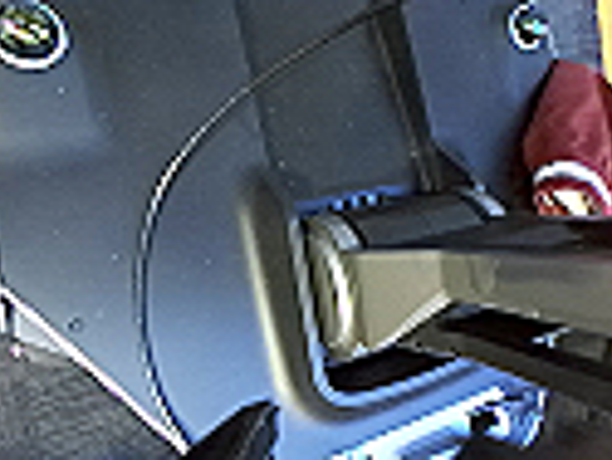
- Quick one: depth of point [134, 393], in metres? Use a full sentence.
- Point [134, 393] has a depth from the camera of 0.351 metres.
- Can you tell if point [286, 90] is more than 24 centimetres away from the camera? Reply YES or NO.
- YES
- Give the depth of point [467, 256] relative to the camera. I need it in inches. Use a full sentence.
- The depth of point [467, 256] is 9.3 inches.
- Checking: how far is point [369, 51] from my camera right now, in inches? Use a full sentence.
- Measured from the camera, point [369, 51] is 20.3 inches away.
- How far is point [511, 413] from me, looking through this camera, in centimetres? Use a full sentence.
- The camera is separated from point [511, 413] by 47.8 centimetres.
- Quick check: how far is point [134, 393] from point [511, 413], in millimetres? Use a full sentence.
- Measured point to point, point [134, 393] and point [511, 413] are 397 millimetres apart.
